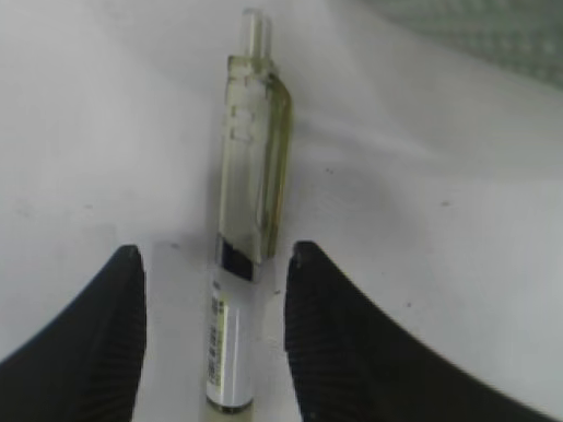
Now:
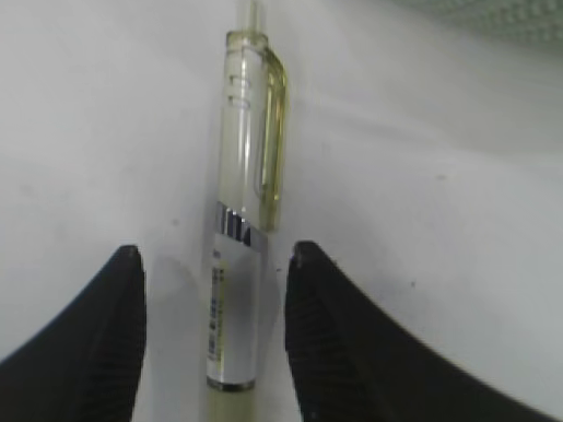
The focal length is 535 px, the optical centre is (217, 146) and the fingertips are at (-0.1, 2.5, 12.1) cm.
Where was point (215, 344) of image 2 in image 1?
[214, 370]
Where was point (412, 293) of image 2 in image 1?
[408, 312]
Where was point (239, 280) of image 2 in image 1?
[239, 311]
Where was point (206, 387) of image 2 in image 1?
[206, 405]
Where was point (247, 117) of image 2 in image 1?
[249, 150]
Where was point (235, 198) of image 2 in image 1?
[236, 233]
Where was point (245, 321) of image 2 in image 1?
[243, 349]
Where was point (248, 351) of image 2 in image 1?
[246, 376]
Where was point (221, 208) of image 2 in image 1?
[221, 241]
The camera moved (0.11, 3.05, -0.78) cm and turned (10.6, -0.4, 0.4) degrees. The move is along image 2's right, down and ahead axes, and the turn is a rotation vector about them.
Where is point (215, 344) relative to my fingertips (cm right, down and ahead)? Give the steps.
Match in image 1: (214, 370)
Lens distortion: small
Corrected for the turn = (214, 370) rotated by (-10.6, 0.4, -0.4) degrees = (220, 498)
Shift in y = 498 - 344 = 154 px
Pixels from centre = 498 - 146 = 352 px
Depth = (focal length * move down - pixels from centre * move ahead) / shift = (535 * 3.05 - 352 * (-0.78)) / 154 = (1631.75 - (-274.56)) / 154 = 1906.31 / 154 = 12.4 cm
Right of the camera = (x - centre x) * depth / focal length = (215 - 217) * 12.4 / 535 = 0.0 cm
Down from the camera = (y - centre y) * depth / focal length = (344 - 146) * 12.4 / 535 = 4.6 cm
Offset = (right, down, depth) - fingertips = (0.0, 4.6, 12.4) - (-0.1, 2.5, 12.1) = (0.1, 2.1, 0.3) cm
Between the fingers? no
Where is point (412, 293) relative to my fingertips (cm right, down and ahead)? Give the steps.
Match in image 1: (408, 312)
Lens distortion: small
Corrected for the turn = (408, 312) rotated by (-10.6, 0.4, -0.4) degrees = (429, 428)
Shift in y = 428 - 293 = 135 px
Pixels from centre = 428 - 146 = 282 px
Depth = (focal length * move down - pixels from centre * move ahead) / shift = (535 * 3.05 - 282 * (-0.78)) / 135 = (1631.75 - (-219.96)) / 135 = 1851.71 / 135 = 13.7 cm
Right of the camera = (x - centre x) * depth / focal length = (412 - 217) * 13.7 / 535 = 5.0 cm
Down from the camera = (y - centre y) * depth / focal length = (293 - 146) * 13.7 / 535 = 3.8 cm
Offset = (right, down, depth) - fingertips = (5.0, 3.8, 13.7) - (-0.1, 2.5, 12.1) = (5.1, 1.3, 1.6) cm
Between the fingers? no
